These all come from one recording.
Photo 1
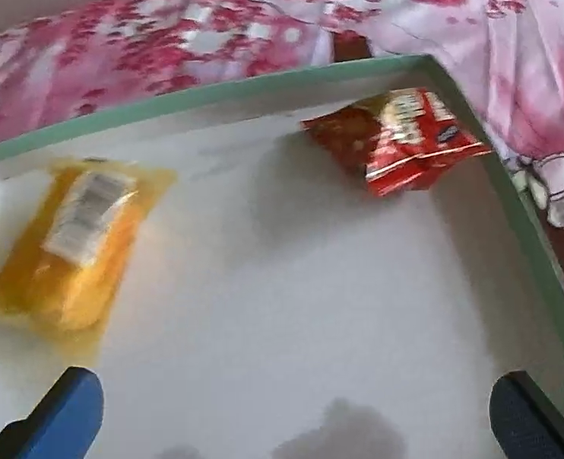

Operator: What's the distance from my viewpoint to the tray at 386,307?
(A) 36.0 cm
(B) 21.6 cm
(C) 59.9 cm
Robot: (B)
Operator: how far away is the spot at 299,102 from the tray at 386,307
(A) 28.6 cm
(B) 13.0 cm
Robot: (B)
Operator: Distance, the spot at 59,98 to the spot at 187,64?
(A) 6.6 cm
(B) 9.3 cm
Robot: (B)
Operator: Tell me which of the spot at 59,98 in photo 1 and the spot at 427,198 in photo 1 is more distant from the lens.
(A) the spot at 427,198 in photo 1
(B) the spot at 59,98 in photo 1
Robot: (B)
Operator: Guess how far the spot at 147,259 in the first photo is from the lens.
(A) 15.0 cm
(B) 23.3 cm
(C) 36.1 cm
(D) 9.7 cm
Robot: (B)
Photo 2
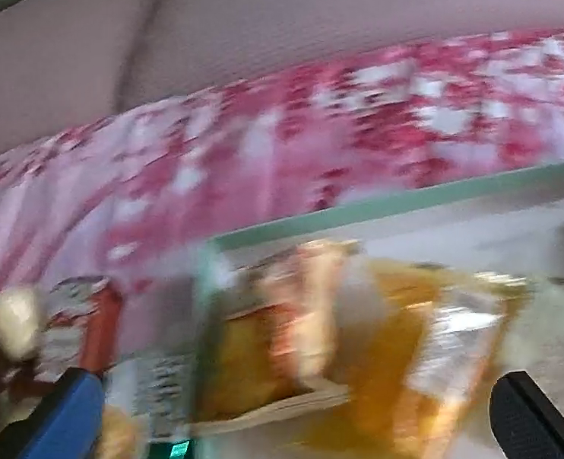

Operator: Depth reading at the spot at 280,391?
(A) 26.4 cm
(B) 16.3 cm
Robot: (B)
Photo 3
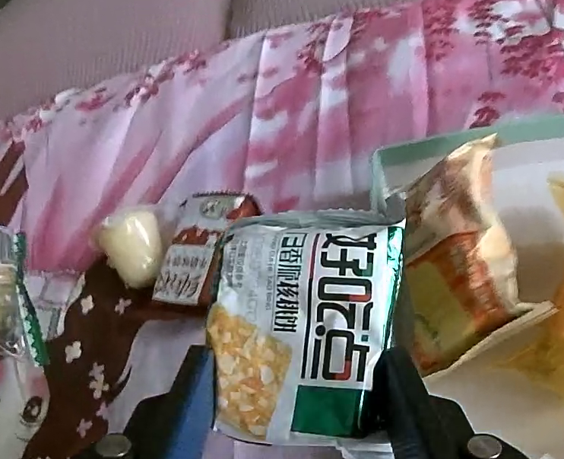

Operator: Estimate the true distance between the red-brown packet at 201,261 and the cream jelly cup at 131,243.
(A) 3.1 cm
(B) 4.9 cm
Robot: (B)
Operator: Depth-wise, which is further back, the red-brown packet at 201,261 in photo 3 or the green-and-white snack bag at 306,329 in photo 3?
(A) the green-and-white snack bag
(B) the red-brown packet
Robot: (B)
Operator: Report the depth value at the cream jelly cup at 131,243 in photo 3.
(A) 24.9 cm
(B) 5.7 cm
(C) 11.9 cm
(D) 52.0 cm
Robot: (A)
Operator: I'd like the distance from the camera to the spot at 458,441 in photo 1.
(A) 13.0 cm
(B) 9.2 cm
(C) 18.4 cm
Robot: (C)
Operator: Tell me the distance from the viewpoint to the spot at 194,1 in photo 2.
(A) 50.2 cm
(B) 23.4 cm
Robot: (A)
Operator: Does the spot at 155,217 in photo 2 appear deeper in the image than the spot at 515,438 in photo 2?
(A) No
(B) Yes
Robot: (B)
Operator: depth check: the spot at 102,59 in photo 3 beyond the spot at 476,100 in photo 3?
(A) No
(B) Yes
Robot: (B)
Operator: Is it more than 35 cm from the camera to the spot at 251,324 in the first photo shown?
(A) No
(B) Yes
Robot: (A)
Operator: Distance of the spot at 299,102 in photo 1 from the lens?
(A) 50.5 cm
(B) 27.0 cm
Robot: (B)
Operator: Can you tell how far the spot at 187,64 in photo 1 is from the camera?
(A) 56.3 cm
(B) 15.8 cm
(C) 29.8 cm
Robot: (C)
